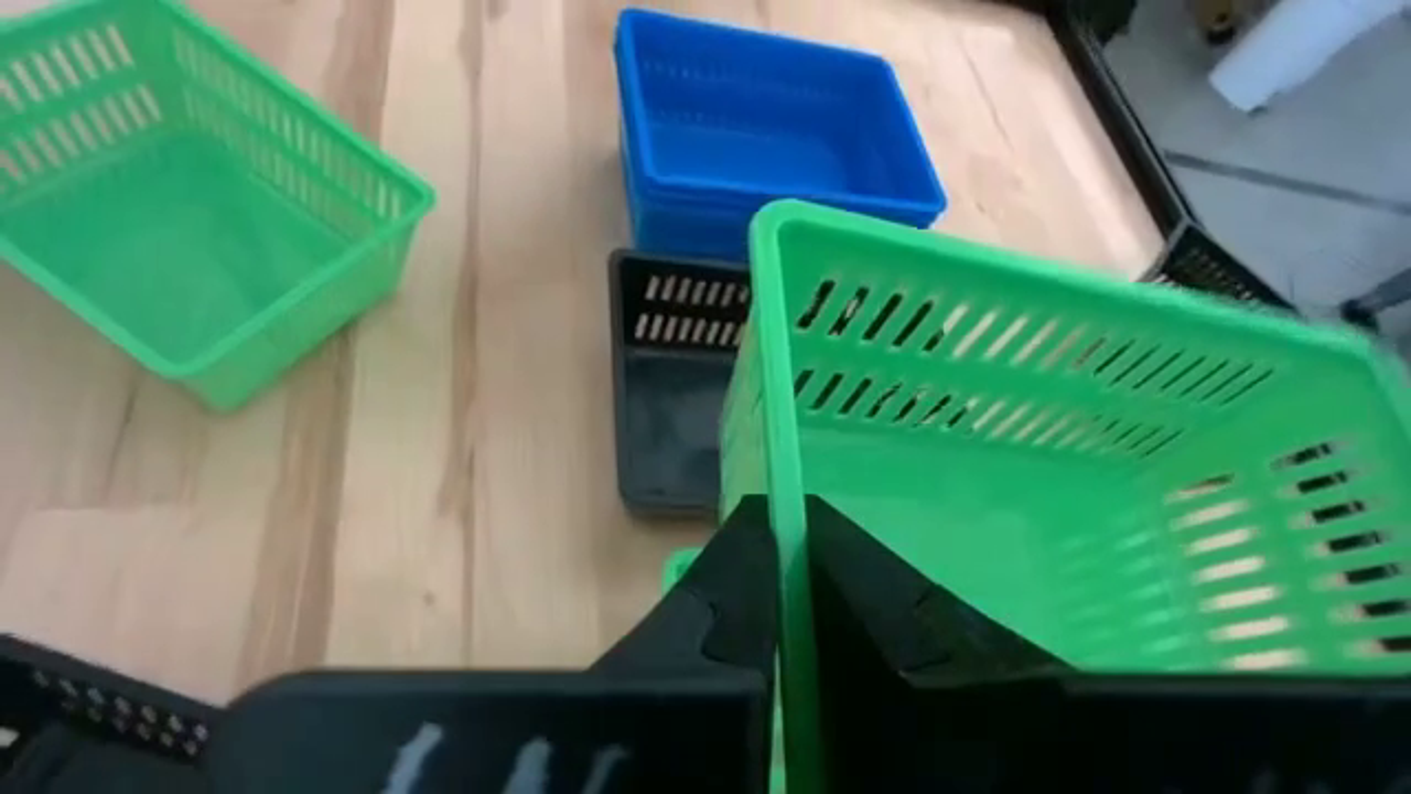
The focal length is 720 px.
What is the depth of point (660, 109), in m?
0.385
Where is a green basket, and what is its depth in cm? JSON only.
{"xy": [208, 217], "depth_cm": 29.6}
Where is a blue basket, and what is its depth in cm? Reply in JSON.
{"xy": [766, 117], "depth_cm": 40.3}
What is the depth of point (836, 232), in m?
0.130
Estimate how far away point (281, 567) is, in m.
0.244
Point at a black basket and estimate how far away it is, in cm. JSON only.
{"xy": [677, 296], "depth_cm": 30.9}
